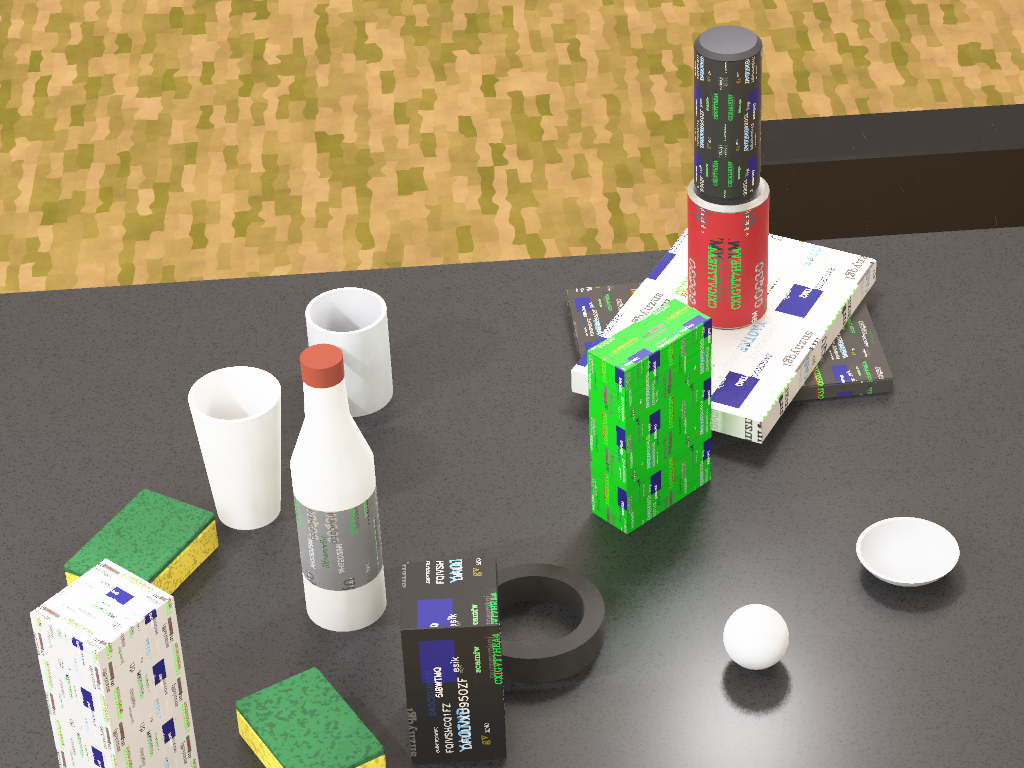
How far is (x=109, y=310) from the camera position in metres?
2.355

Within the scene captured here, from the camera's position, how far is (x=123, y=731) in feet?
5.703

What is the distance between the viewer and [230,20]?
14.467 ft

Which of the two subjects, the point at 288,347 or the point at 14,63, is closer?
the point at 288,347

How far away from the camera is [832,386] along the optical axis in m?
2.207

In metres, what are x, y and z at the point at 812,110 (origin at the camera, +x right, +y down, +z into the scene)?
(0.456, -0.415, 4.113)

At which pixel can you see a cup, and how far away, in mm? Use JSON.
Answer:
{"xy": [240, 443], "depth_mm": 2047}

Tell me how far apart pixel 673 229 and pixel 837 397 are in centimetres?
167.1

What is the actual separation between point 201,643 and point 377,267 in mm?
1851

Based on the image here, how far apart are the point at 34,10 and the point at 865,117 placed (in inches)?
59.19

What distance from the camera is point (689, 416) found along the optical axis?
2.075 meters

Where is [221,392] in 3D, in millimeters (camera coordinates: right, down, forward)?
(-224, 7, 2092)

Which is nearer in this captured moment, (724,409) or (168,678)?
(168,678)

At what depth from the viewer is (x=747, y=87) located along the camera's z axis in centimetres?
210.2

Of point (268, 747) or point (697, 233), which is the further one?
point (697, 233)

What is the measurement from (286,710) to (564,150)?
2.240 meters

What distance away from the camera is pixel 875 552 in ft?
6.720

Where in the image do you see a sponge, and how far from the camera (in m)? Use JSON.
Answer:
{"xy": [151, 541], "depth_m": 2.049}

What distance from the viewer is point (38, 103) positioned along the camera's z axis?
4.222 metres
